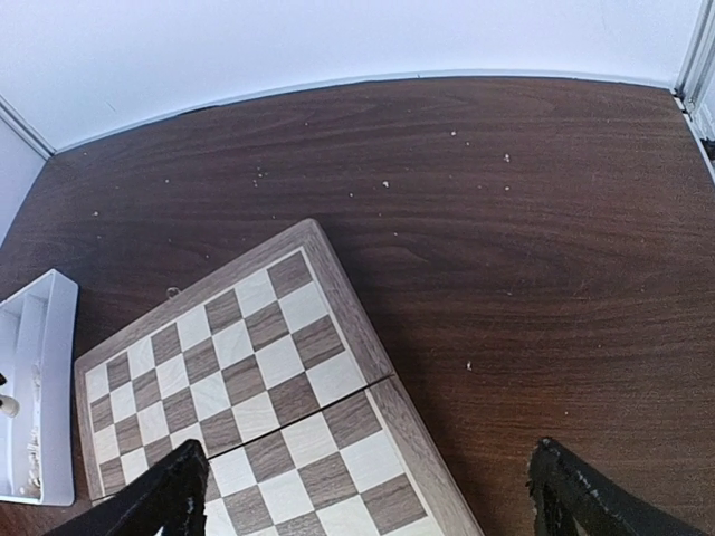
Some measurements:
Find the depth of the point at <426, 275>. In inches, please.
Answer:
11.1 in
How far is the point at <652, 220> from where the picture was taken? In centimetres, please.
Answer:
25.3 cm
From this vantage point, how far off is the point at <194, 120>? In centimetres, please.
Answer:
47.6 cm
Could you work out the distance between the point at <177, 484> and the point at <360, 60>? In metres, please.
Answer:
0.464 m
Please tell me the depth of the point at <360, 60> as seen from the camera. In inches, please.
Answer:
16.6 in
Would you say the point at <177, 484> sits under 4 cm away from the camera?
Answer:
nope
